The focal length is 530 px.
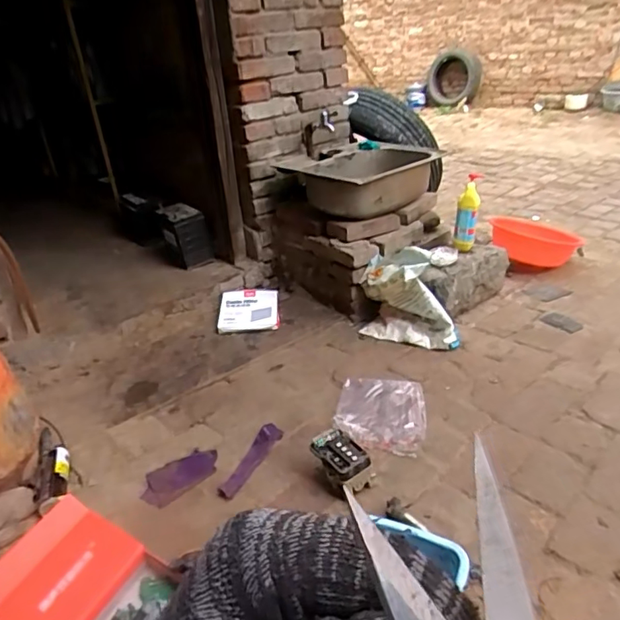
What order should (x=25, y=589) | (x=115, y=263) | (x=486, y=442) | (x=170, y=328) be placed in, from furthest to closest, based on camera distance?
(x=115, y=263) > (x=170, y=328) > (x=486, y=442) > (x=25, y=589)

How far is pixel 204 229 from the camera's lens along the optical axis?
190.8 centimetres

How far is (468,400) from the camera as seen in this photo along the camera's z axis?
1.32 meters

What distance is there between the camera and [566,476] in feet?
3.48

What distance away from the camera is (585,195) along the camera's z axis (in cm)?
244.0

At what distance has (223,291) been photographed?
187.3 centimetres

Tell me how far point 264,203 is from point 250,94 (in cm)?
35.3

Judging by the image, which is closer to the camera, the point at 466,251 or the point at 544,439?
the point at 544,439

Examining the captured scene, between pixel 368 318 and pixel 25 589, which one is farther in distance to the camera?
pixel 368 318

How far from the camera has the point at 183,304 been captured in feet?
5.94

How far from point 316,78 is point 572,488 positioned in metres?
1.40

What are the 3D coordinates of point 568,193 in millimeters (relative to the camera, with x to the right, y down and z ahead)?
(1216, -545, 2492)

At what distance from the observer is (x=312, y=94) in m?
1.75

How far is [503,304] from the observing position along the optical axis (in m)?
1.70

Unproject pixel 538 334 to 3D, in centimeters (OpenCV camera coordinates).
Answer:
(66.2, 7.0, 153.8)

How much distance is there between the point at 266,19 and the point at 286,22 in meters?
0.07

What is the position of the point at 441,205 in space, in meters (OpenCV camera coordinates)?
(0.647, -0.516, 2.615)

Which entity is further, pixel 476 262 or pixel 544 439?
pixel 476 262

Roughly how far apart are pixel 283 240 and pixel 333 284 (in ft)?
0.82

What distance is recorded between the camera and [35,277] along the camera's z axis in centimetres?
231.5

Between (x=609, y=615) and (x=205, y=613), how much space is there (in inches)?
35.46

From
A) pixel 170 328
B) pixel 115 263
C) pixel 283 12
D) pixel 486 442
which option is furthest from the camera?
pixel 115 263

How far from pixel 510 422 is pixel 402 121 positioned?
4.003 feet
